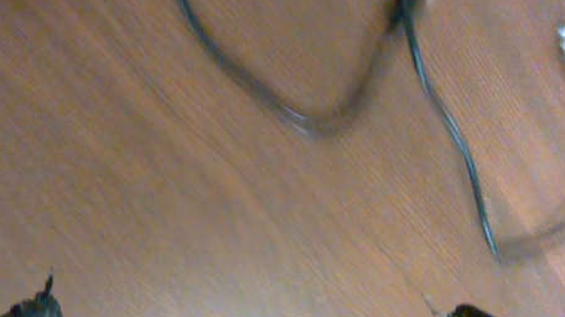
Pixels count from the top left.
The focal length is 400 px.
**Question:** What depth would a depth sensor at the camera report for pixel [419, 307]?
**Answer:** approximately 22.2 cm

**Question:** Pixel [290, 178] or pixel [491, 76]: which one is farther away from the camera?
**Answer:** pixel [491, 76]

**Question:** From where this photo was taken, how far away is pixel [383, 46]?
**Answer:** approximately 21.0 cm

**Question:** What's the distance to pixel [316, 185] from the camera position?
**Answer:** approximately 20.1 cm

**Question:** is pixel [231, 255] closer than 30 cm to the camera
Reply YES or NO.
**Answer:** YES

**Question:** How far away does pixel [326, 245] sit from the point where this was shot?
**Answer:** approximately 20.3 cm

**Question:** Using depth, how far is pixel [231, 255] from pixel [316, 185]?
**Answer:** approximately 5.4 cm

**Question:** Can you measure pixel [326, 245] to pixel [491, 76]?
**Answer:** approximately 13.4 cm

